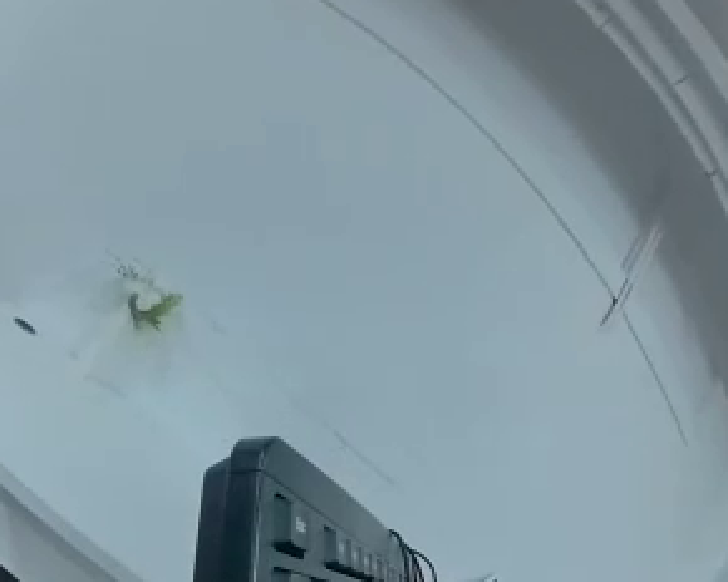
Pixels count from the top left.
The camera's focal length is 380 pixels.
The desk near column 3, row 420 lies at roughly 0.36 metres from the camera.
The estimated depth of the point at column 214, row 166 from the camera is 1.11 metres.
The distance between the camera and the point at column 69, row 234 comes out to 0.91 metres.
